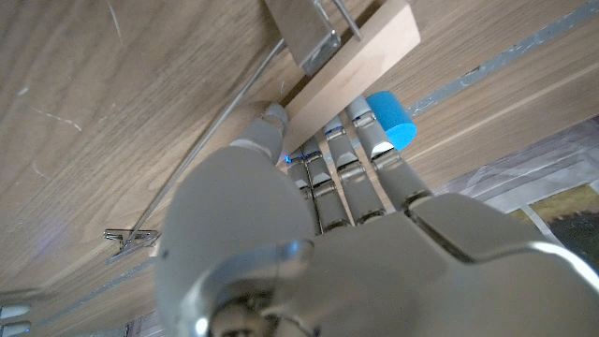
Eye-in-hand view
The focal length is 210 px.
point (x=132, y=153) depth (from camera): 146 mm
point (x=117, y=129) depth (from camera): 130 mm
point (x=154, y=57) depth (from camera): 105 mm
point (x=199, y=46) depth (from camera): 105 mm
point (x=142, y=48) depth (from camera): 100 mm
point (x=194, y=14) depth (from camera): 95 mm
